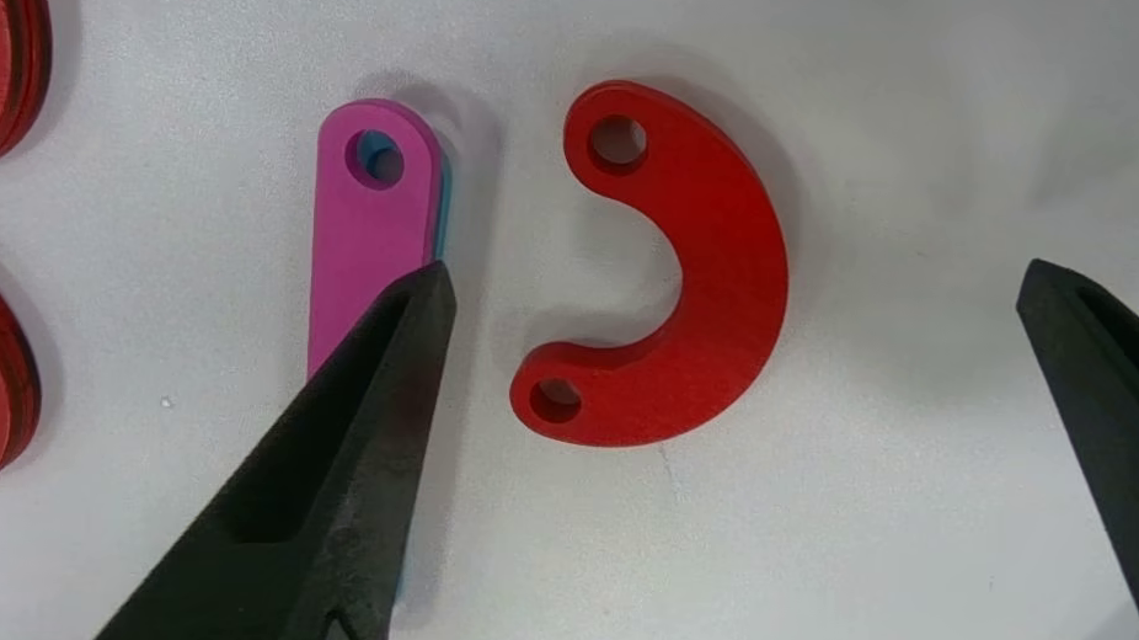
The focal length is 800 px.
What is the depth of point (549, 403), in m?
0.155
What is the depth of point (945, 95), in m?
0.127
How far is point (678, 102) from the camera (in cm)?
12.7
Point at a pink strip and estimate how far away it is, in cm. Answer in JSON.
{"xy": [377, 219], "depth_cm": 13.2}
